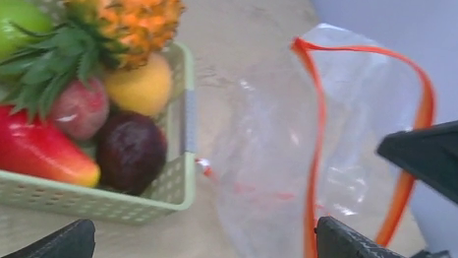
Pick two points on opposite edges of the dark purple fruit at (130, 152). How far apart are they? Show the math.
Real span ~ 7.1 cm
Edges: (96, 136), (161, 168)
Span in the image = sqrt((161 - 96)**2 + (168 - 136)**2) = 72 px
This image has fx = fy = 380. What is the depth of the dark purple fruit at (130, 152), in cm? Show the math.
Depth = focal length * real span / span in the image = 380 * 7.1 / 72 = 37.5 cm
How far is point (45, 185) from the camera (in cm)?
29.1
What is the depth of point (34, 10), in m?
0.350
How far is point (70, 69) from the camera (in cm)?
32.3
